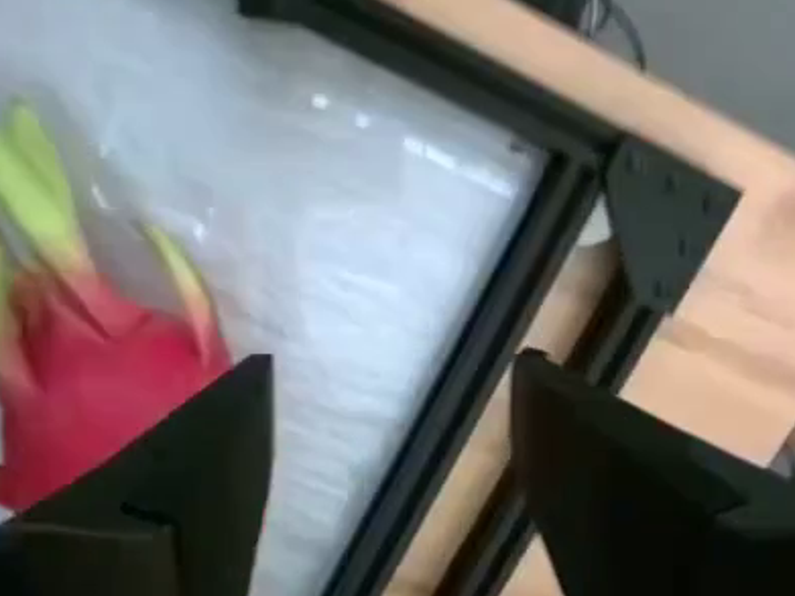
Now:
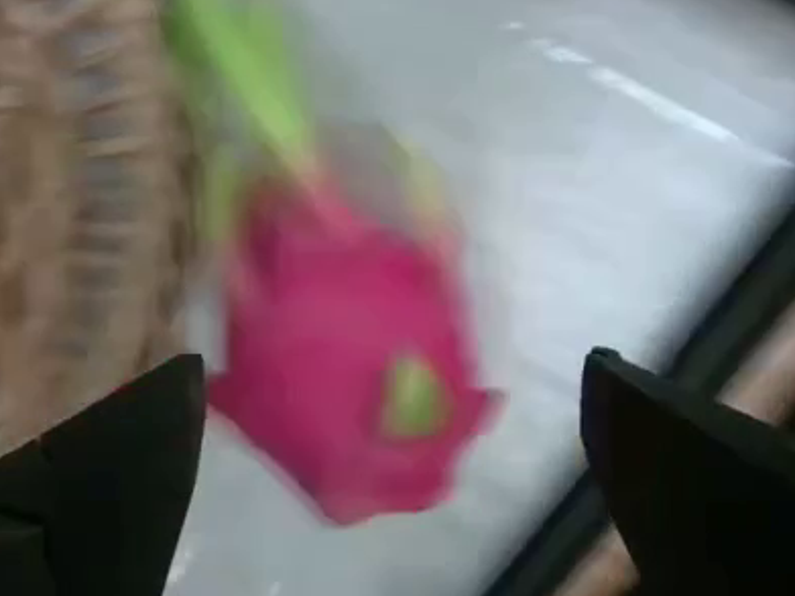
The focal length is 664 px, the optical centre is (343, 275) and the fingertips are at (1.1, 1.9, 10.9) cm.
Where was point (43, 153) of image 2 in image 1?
out of view
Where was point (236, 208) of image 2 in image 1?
[7, 303]
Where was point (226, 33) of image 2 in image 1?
out of view
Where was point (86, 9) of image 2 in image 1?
out of view
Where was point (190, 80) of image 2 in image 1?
out of view
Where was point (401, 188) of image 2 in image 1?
[164, 272]
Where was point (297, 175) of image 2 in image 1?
[63, 270]
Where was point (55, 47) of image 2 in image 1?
out of view
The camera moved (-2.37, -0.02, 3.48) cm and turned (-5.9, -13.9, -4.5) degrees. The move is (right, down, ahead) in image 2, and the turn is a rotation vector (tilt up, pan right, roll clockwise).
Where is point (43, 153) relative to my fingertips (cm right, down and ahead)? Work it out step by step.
In image 1: out of view, so can't triangulate
Depth by eye ≈ 26.1 cm
Right of the camera = (x - centre x) × depth / focal length = (43 - 343) × 26.1 / 664 = -11.8 cm
Down from the camera = (y - centre y) × depth / focal length = (153 - 275) × 26.1 / 664 = -4.8 cm
From the fingertips = (right, down, depth) - fingertips = (-11.8, -4.8, 26.1) - (1.1, 1.9, 10.9) = (-12.9, -6.7, 15.2) cm
If I closed now, would that point be between the fingertips? no
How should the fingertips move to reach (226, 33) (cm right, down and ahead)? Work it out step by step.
In image 1: out of view, so can't triangulate
Depth by eye ≈ 21.0 cm
Right of the camera = (x - centre x) × depth / focal length = (226 - 343) × 21.0 / 664 = -3.7 cm
Down from the camera = (y - centre y) × depth / focal length = (33 - 275) × 21.0 / 664 = -7.7 cm
From the fingertips = (right, down, depth) - fingertips = (-3.7, -7.7, 21.0) - (1.1, 1.9, 10.9) = (-4.8, -9.6, 10.1) cm
If I closed now, would that point be between the fingertips? no
